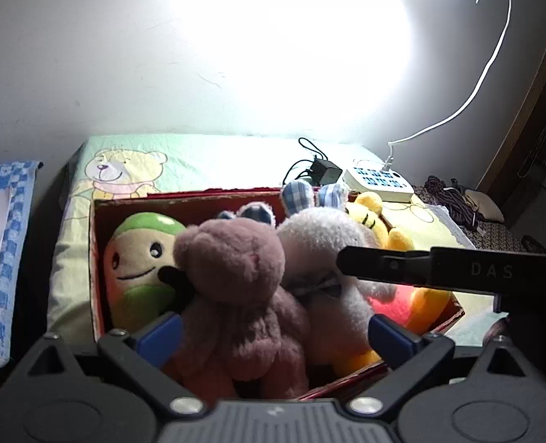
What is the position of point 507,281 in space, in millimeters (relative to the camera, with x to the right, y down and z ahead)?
(96, 23, 97)

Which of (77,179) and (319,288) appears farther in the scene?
(77,179)

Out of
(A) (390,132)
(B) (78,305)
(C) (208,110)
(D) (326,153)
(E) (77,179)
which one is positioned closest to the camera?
(B) (78,305)

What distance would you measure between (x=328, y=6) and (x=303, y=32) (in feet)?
0.294

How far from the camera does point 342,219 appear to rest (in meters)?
0.223

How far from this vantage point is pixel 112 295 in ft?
0.592

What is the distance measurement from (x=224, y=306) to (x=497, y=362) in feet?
0.470

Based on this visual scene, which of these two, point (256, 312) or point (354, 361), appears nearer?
point (256, 312)

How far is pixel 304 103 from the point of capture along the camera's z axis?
717 millimetres

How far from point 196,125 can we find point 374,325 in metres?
0.623

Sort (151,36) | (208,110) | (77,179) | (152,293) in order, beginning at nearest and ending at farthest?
(152,293), (77,179), (151,36), (208,110)

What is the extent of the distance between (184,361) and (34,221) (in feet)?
2.296

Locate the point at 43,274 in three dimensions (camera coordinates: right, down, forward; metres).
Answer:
(-0.654, 0.139, 0.681)

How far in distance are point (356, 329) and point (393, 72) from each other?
786mm

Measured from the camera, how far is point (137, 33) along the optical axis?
1.515ft

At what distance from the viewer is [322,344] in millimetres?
208

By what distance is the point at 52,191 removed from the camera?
1.886ft

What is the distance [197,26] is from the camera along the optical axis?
501mm

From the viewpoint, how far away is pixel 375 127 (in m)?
0.853

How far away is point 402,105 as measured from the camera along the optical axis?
831mm

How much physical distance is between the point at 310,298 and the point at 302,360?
46 mm

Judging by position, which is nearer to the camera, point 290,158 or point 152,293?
point 152,293

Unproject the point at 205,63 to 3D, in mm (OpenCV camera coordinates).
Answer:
(-138, -327, 563)
